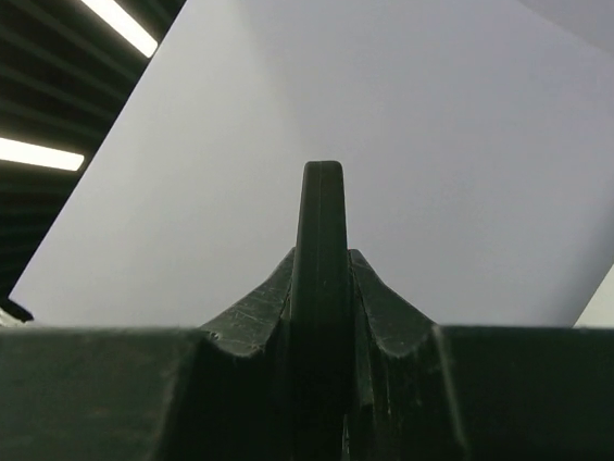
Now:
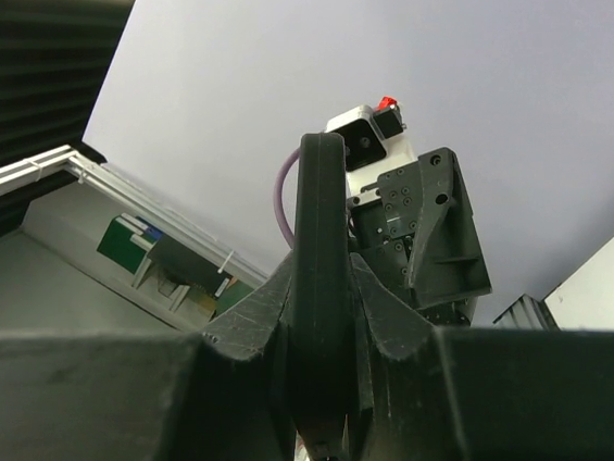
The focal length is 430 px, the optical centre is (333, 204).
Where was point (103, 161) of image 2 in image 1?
[29, 318]
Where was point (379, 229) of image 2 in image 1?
hidden
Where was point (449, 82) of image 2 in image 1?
[382, 234]
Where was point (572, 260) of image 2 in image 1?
hidden
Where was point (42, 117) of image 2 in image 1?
out of view
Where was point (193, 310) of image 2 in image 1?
out of view
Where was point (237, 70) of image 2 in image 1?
[186, 225]
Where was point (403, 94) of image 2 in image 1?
hidden
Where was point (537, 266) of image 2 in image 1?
hidden
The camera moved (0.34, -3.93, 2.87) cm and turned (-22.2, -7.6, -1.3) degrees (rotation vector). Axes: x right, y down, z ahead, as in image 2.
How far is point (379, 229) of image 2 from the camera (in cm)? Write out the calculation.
In image 1: hidden, so can't triangulate
Depth: about 32.7 cm
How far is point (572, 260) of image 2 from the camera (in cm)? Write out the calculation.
In image 1: hidden, so can't triangulate
Depth: about 80.1 cm
